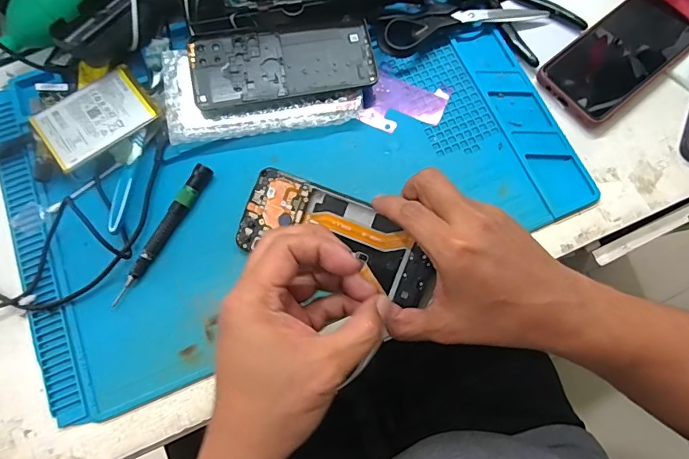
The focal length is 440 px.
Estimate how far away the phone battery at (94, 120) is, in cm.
38.1
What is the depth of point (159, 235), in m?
0.363
